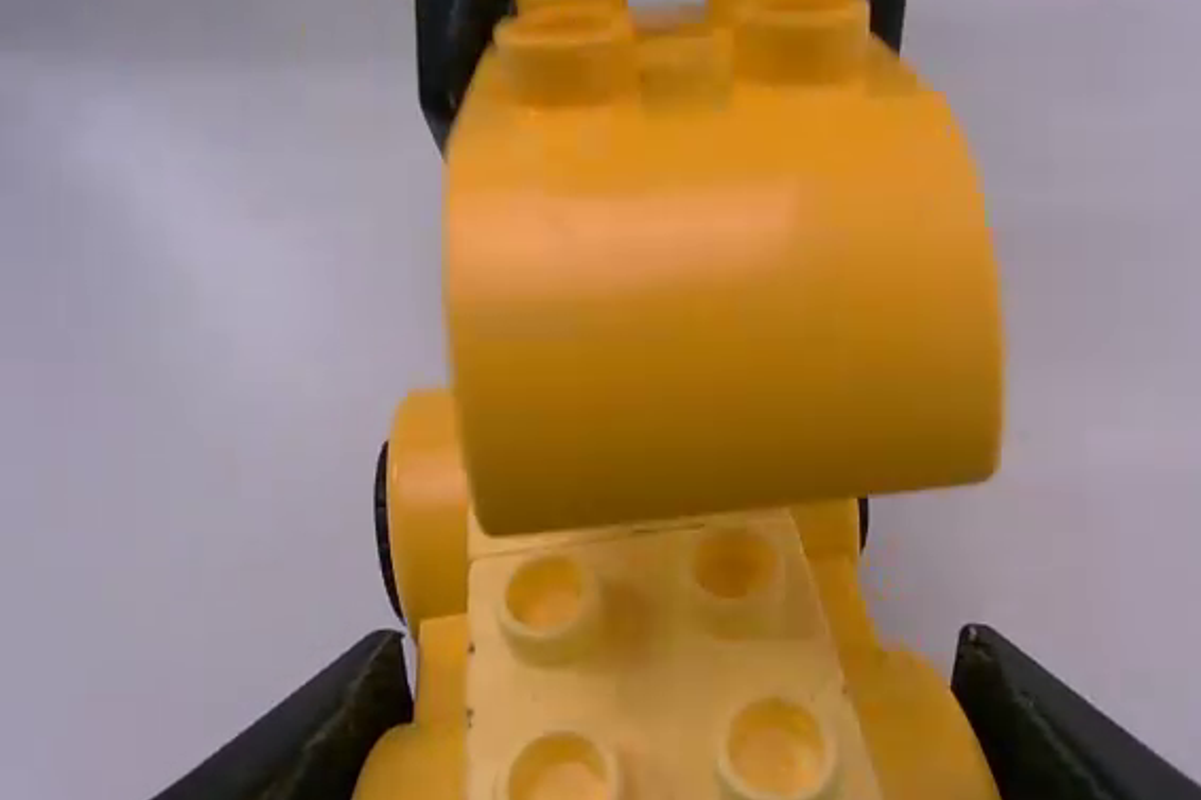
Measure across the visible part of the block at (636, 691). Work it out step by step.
Actual size ≈ 3.0 cm
Edge pixels: (467, 691), (843, 691)
Size in pixels = 843 - 467 = 376 px
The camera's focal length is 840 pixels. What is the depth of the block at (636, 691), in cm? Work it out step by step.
Distance = focal length · actual size / size in pixels = 840 · 3.0 / 376 = 6.7 cm
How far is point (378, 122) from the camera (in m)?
0.232
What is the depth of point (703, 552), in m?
0.075
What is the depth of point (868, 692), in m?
0.076
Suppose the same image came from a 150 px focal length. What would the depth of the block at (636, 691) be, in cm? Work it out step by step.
Distance = focal length · actual size / size in pixels = 150 · 3.0 / 376 = 1.2 cm
